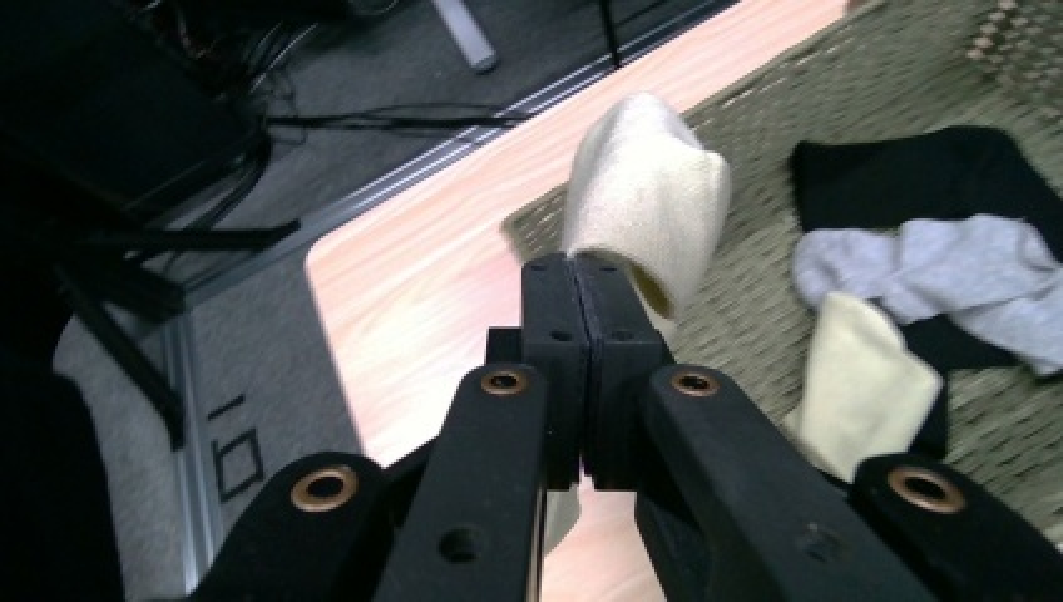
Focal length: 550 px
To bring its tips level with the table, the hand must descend 282 mm.
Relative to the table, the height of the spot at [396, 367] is 0 mm.
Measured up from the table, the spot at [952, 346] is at 17 mm.
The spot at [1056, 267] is 27 mm above the table.
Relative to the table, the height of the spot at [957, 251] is 25 mm.
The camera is 384 mm above the table.
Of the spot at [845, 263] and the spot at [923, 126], the spot at [923, 126] is lower.
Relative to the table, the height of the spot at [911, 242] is 20 mm.
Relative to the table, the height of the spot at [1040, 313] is 33 mm.
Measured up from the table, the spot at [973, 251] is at 27 mm.
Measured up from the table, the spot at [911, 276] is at 28 mm.
